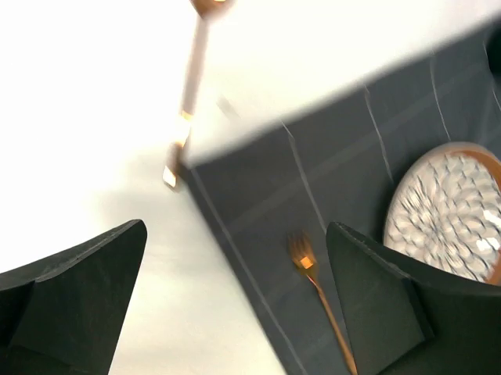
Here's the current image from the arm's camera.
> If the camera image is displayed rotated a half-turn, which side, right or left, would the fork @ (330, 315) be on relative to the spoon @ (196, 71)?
Left
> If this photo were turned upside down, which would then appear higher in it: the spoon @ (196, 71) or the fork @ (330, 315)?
The fork
